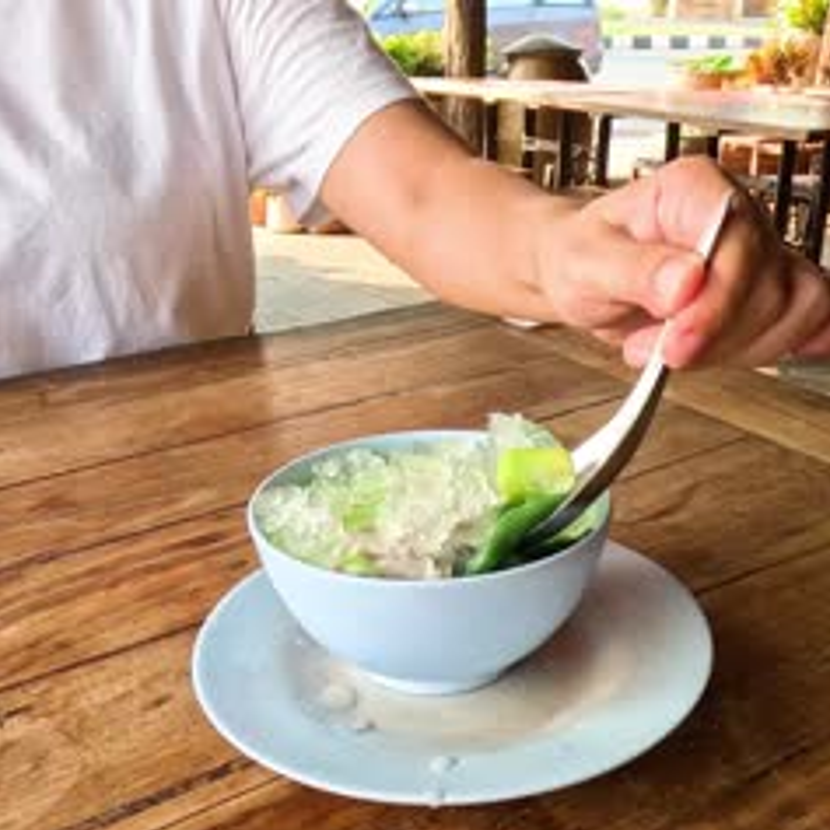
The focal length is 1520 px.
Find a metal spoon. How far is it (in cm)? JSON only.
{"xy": [621, 422], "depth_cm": 51.7}
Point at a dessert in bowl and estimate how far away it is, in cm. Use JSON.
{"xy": [425, 551], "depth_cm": 47.7}
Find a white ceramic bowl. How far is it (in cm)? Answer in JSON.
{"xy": [432, 607], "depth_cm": 45.8}
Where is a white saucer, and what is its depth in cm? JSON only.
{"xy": [474, 730], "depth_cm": 48.0}
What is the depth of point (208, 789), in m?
0.471
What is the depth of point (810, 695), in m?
0.519
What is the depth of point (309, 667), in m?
0.511
